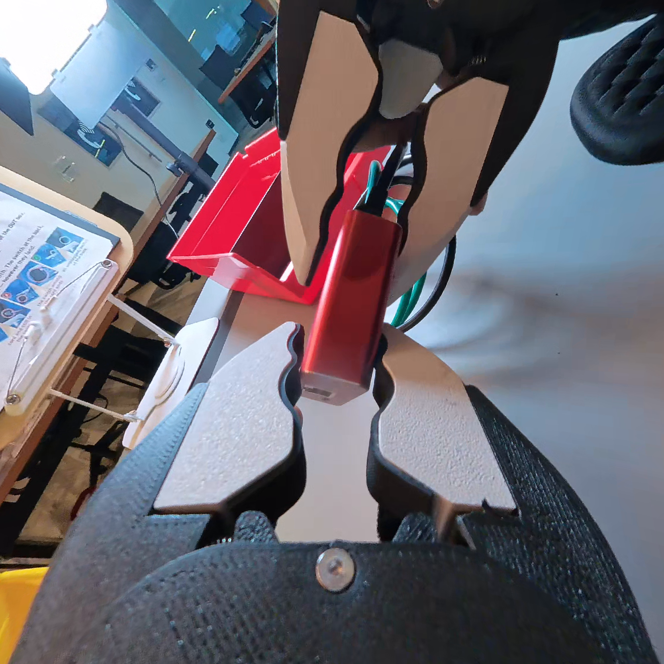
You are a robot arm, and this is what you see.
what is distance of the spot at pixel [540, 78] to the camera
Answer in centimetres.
Approximately 11.9 centimetres.
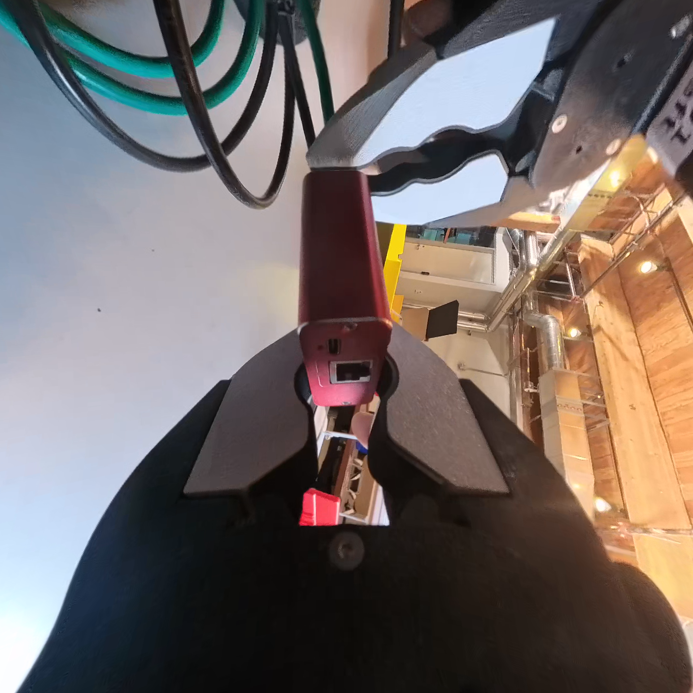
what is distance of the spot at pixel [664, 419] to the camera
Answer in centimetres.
Approximately 278.2 centimetres.
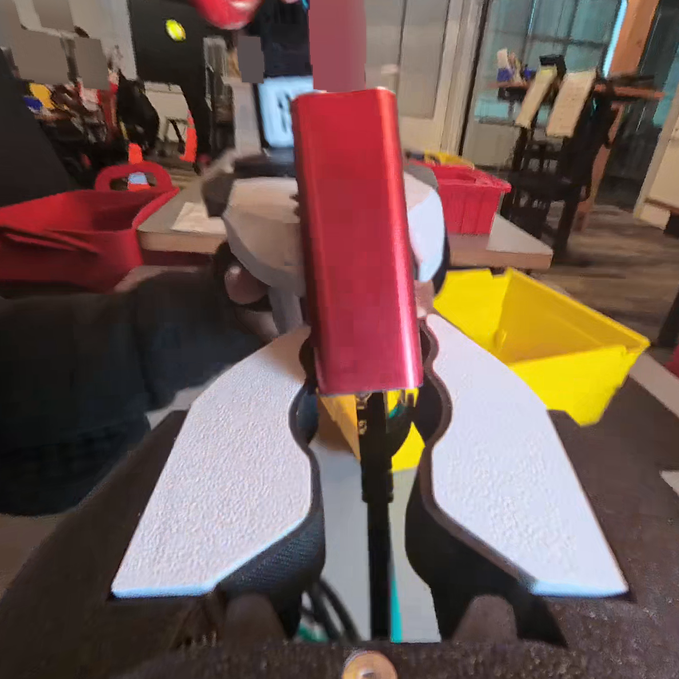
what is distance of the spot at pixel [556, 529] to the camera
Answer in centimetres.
Approximately 6.7 centimetres.
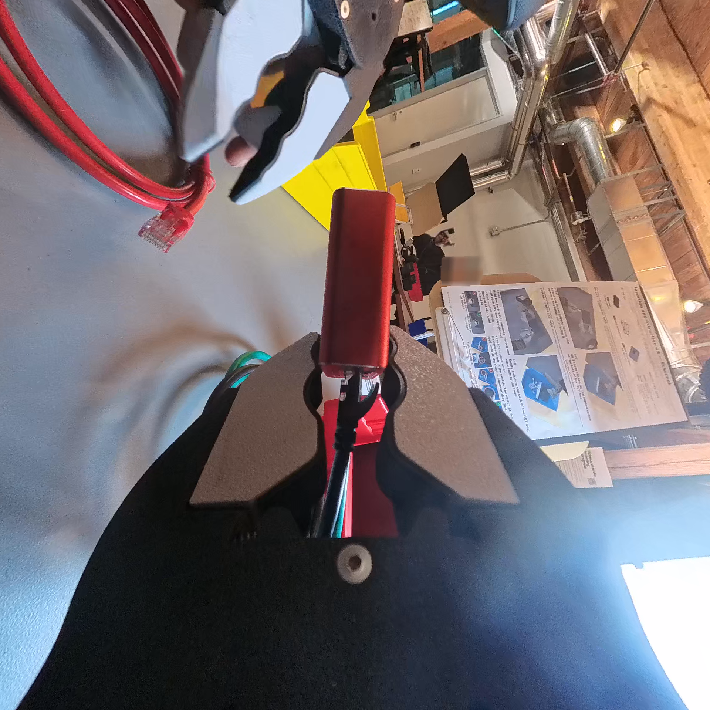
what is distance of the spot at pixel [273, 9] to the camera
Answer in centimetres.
Approximately 12.7 centimetres.
